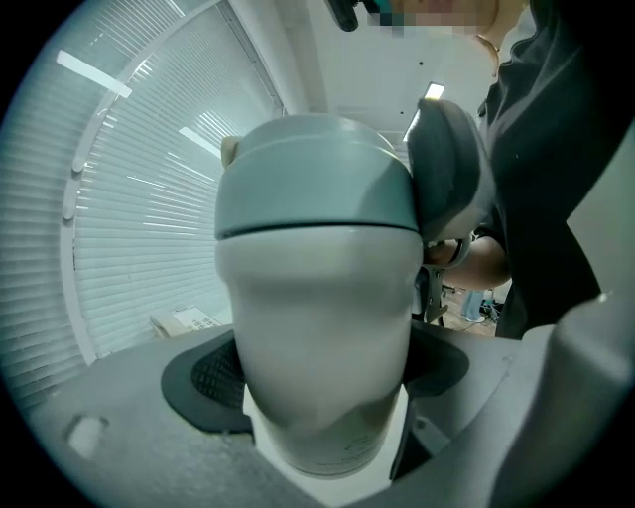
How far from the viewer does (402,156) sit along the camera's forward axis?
2.600m

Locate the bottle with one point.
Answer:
(317, 337)

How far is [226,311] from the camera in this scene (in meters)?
0.558

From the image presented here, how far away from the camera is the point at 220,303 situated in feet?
1.839
